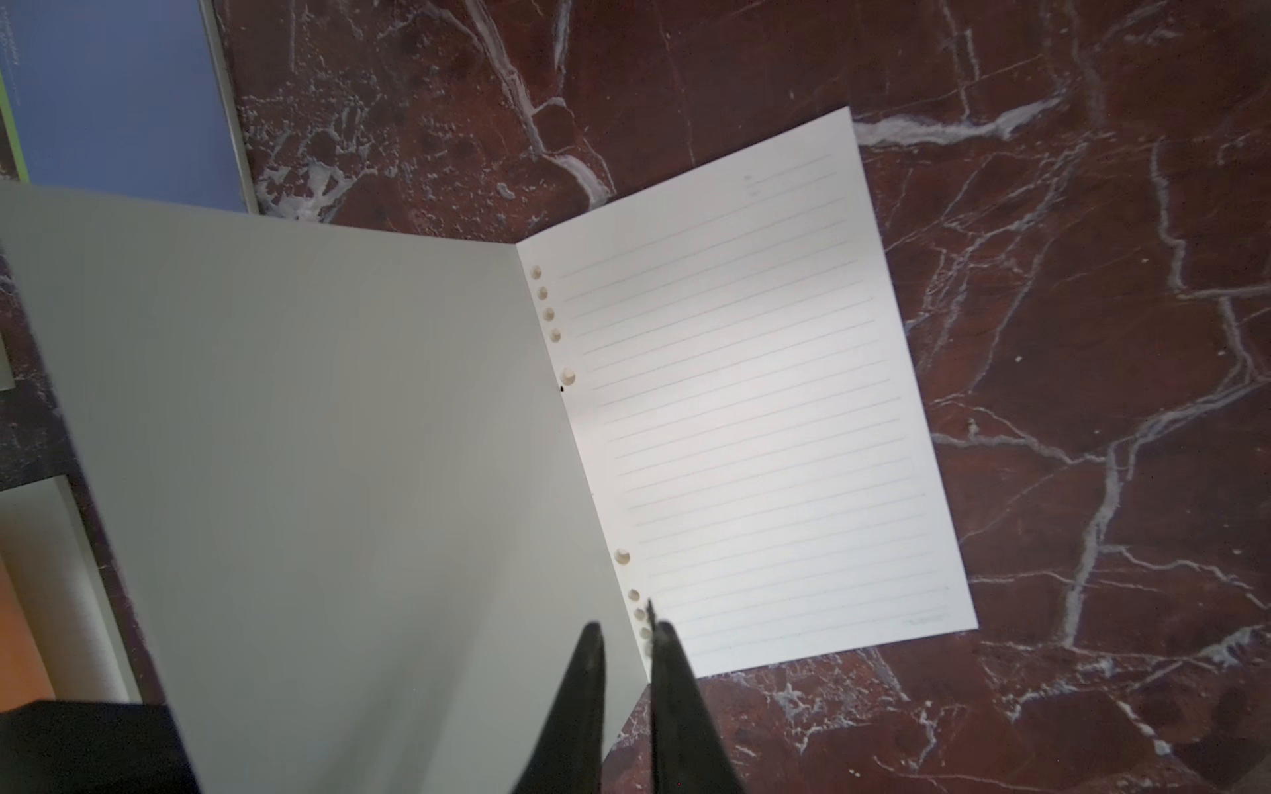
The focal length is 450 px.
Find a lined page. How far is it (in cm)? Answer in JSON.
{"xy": [717, 302], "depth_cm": 19.8}
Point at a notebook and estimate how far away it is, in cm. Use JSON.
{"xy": [540, 494], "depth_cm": 17.6}
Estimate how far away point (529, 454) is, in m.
0.18
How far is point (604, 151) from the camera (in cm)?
20.0
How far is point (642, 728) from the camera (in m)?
0.23
